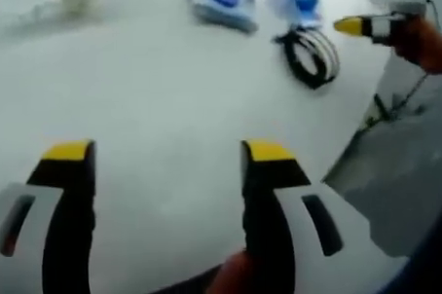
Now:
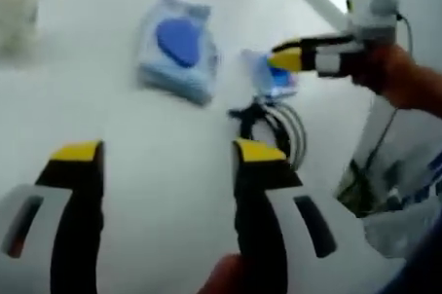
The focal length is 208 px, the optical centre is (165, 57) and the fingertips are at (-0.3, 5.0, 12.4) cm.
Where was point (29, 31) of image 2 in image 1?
out of view
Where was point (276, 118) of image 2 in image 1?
[309, 41]
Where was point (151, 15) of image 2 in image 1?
out of view
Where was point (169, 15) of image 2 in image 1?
out of view
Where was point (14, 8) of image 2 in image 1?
out of view
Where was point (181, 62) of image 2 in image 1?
[225, 3]
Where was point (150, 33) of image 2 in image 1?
out of view
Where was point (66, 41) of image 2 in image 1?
[127, 0]
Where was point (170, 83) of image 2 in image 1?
[224, 17]
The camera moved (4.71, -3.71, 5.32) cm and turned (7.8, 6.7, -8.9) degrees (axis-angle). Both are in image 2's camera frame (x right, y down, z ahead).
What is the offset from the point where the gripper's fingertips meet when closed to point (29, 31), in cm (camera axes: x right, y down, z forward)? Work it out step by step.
Same point in image 1: out of view, so can't triangulate
Estimated depth ~ 20.1 cm
Right of the camera ~ -15.7 cm
Down from the camera ~ -3.0 cm
Offset = (right, down, depth) - fingertips = (-15.7, -3.0, 20.1) - (-0.3, 5.0, 12.4) = (-15.4, -8.0, 7.7) cm
Between the fingers? no
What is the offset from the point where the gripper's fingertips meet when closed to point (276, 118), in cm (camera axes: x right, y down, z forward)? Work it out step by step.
Same point in image 1: (309, 41)
Lens distortion: too large to triangulate
Estimated depth ~ 26.3 cm
Right of the camera ~ 16.0 cm
Down from the camera ~ 8.8 cm
Offset = (right, down, depth) - fingertips = (16.0, 8.8, 26.3) - (-0.3, 5.0, 12.4) = (16.3, 3.8, 13.9) cm
Between the fingers? no
